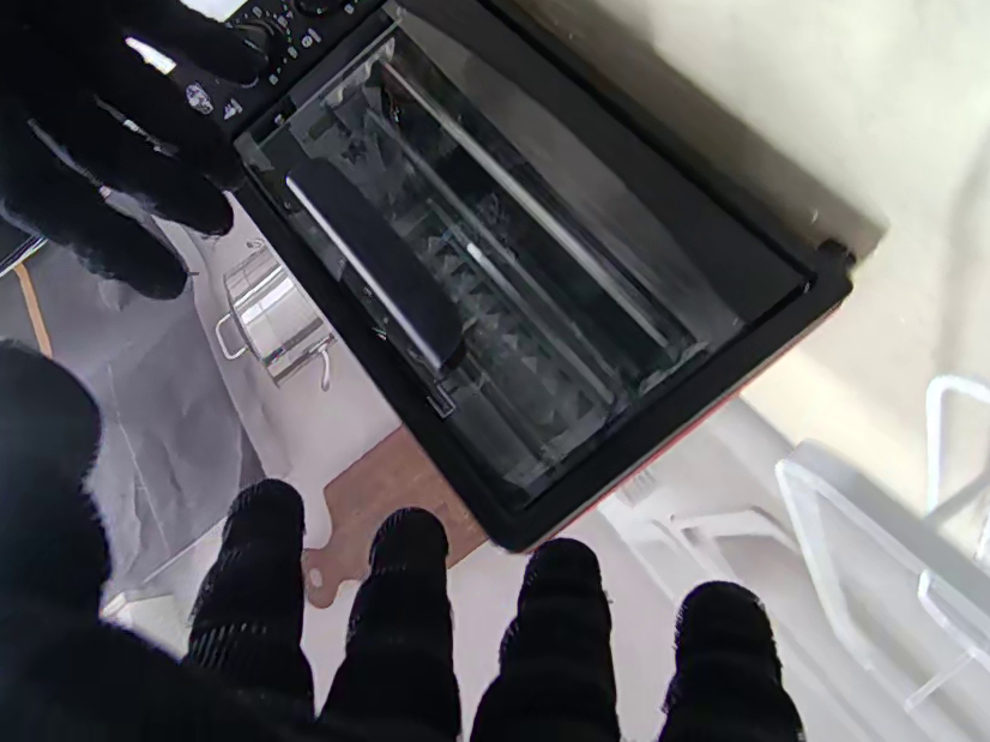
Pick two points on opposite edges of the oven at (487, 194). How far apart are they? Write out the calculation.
True size: about 17.0 cm
Edge pixels: (331, 323), (612, 91)
Apparent size = sqrt((612 - 331)^2 + (323 - 91)^2) = 364 px
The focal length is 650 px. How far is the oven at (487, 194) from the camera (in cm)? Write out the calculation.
Depth = focal length * true size / apparent size = 650 * 17.0 / 364 = 30.4 cm
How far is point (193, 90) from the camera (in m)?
0.364
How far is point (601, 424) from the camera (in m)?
0.267
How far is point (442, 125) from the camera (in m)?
0.329
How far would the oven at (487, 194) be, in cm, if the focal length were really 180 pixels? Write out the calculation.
Depth = focal length * true size / apparent size = 180 * 17.0 / 364 = 8.4 cm
